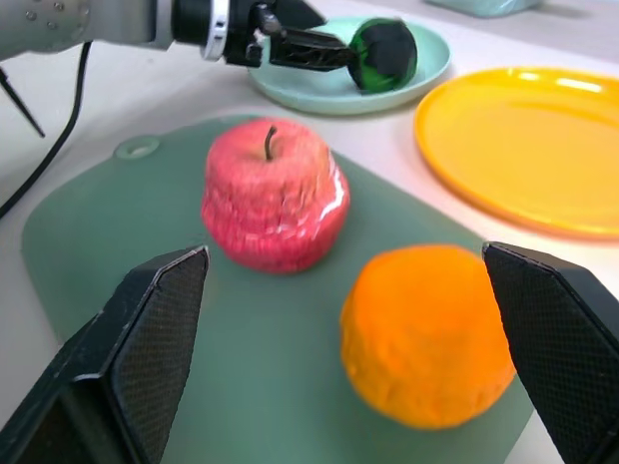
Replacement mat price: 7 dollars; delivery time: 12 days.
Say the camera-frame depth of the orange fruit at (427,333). 0.126 m
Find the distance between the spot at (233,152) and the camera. 0.188 m
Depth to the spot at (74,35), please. 0.244 m
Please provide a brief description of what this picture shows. The picture shows a red apple and an orange fruit on a green mat between the dark jaws of a gripper, with a yellow plate, a teal plate and part of a robotic arm behind them.
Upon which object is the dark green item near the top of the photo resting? The dark green item is resting on a light teal plate.
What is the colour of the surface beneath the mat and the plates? The mat and the plates are on a white surface.
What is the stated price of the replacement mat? The stated price of the replacement mat is 7 dollars.
